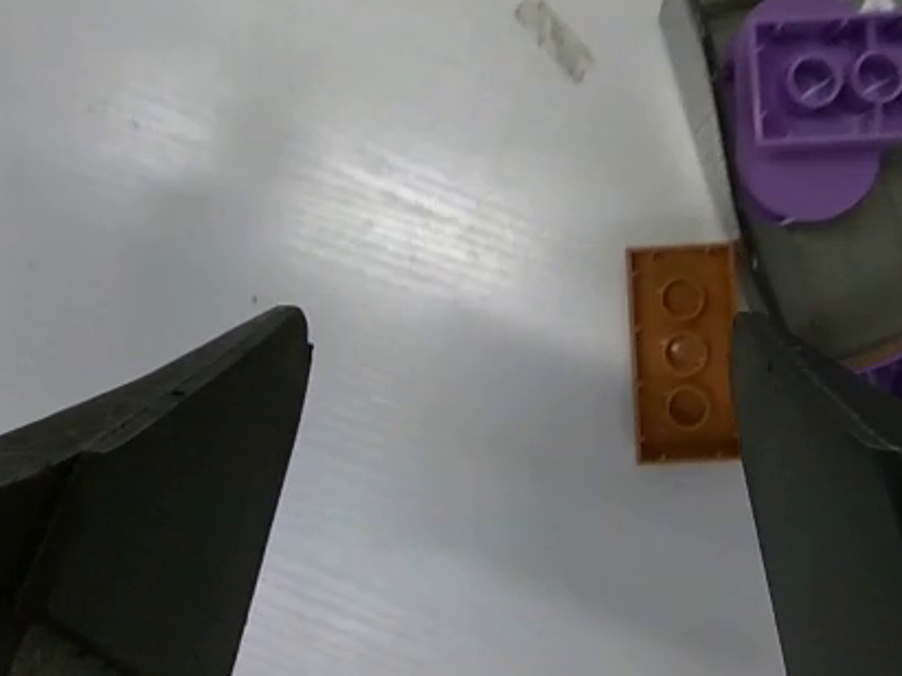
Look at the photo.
1. For the purple brick at (872, 82), what's the left/right correction for the gripper?
[a] right: 8.5 cm
[b] left: 8.5 cm
[a] right: 8.5 cm
2. Forward gap along the gripper's pointing direction between gripper tips and the purple brick at (872, 82)?
[a] 0.8 cm
[b] 1.7 cm
[c] 3.7 cm
[d] 8.1 cm
[d] 8.1 cm
3. In the direction the gripper is pointing, how far off is the small pale scrap at (536, 16)?
[a] 22.2 cm
[b] 5.6 cm
[c] 8.9 cm
[d] 14.0 cm
[d] 14.0 cm
4. what's the side-to-side gap from the fingers to the small pale scrap at (536, 16)
(Unit: centimeters)
Right: 0.1 cm.
